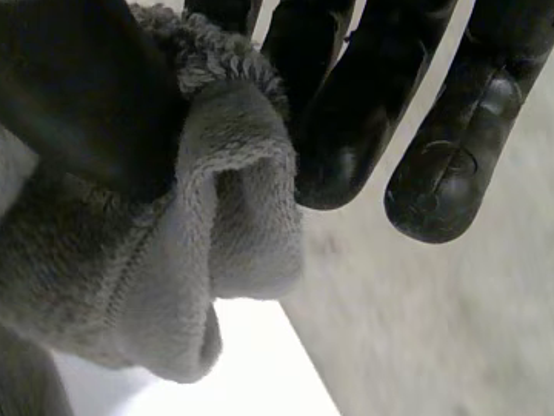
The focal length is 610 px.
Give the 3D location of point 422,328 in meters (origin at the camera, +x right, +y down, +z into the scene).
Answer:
(0.138, 0.115, 0.577)

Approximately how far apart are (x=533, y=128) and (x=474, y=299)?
6.26 inches

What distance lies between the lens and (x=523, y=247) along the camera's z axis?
54.6cm

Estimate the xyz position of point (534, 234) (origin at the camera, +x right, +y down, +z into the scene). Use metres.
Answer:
(0.226, 0.024, 0.543)

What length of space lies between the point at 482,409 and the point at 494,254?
14.4 cm

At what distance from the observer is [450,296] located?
0.568 m

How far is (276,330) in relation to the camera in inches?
23.06

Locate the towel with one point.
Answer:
(174,236)

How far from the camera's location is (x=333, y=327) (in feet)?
1.991

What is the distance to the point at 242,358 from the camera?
51.9 cm

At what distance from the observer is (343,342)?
1.979 feet

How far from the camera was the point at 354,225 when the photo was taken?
0.598 metres

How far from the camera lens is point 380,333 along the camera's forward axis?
59.1 centimetres
